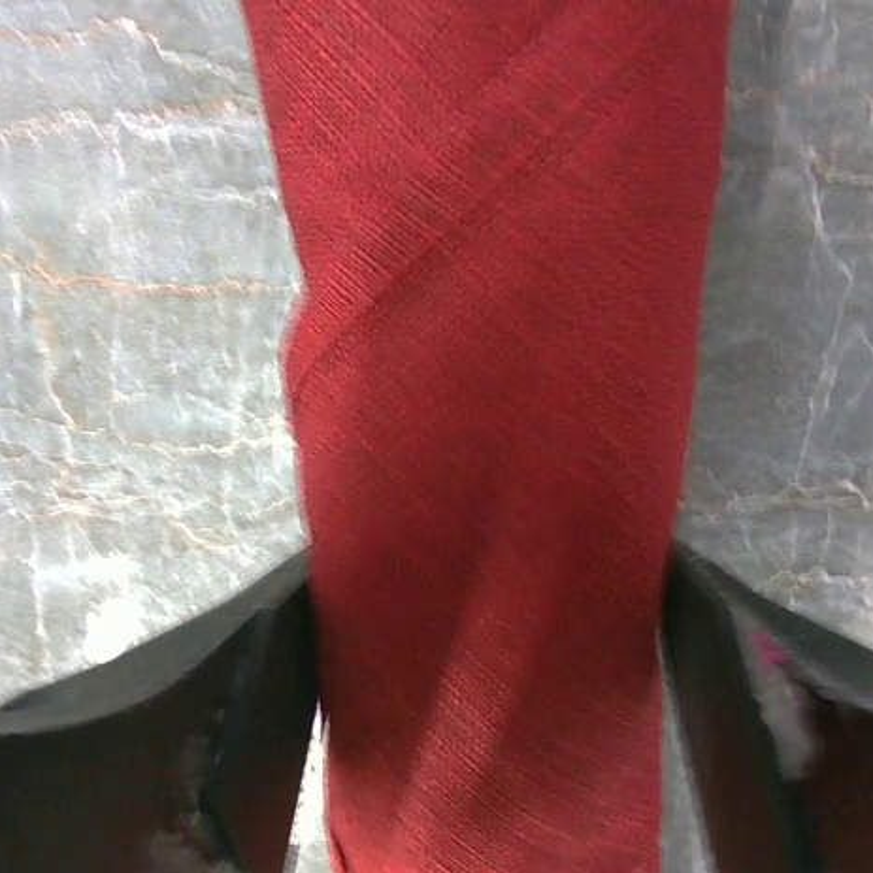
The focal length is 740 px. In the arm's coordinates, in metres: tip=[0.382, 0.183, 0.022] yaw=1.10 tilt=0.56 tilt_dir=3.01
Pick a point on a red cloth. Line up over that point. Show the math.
Red cloth: pixel (500, 168)
Spot straight below the gripper: (498, 557)
Gap right in the picture ≈ 0.007 m
Gap up in the picture ≈ 0.072 m
Picture right, in the arm's axes = (cos(yaw), sin(yaw)) = (cos(1.10), sin(1.10)) = (0.454, 0.891)
Picture up, in the arm's axes = (-sin(yaw), cos(yaw)) = (-0.891, 0.454)
Move = gap right · picture right + gap up · picture up = 0.007 · (0.454, 0.891) + 0.072 · (-0.891, 0.454) = (-0.061, 0.039) m
Goal = tip + move = (0.382, 0.183) + (-0.061, 0.039) = (0.321, 0.222) m
Length of the move = √((-0.061)² + 0.039²) = 0.072 m
Already lined up (within 0.02 m)? 0.072 ≥ 0.02, so no
